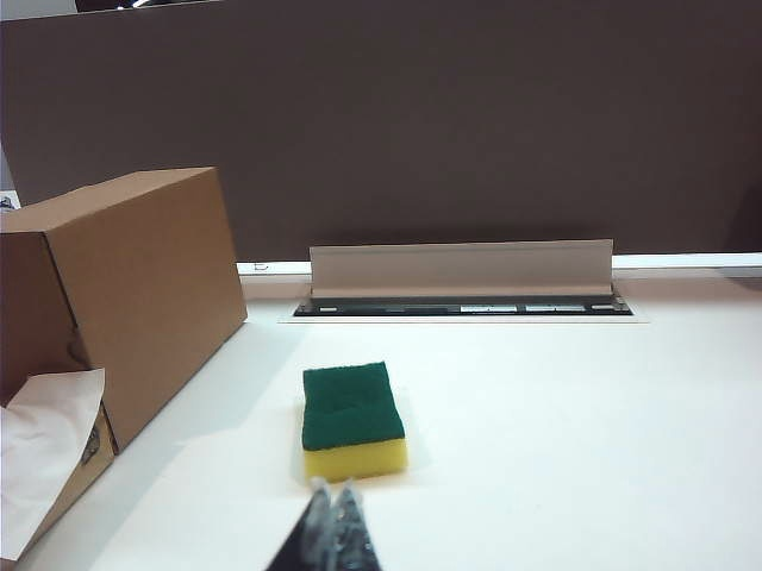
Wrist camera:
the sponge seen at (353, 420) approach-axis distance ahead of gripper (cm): 21.2
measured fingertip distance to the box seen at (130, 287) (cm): 37.7
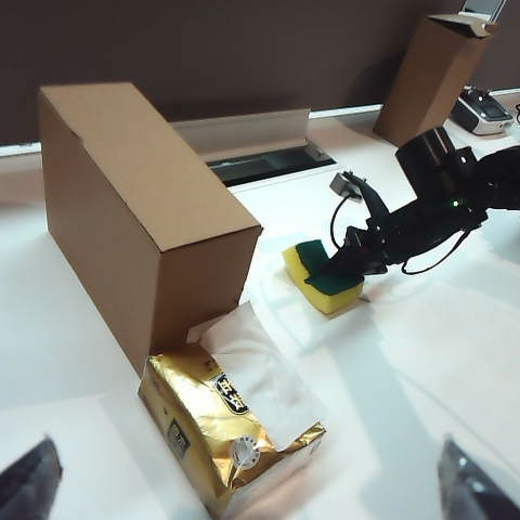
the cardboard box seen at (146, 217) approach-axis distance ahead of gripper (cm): 27.0
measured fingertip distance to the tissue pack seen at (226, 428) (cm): 30.6
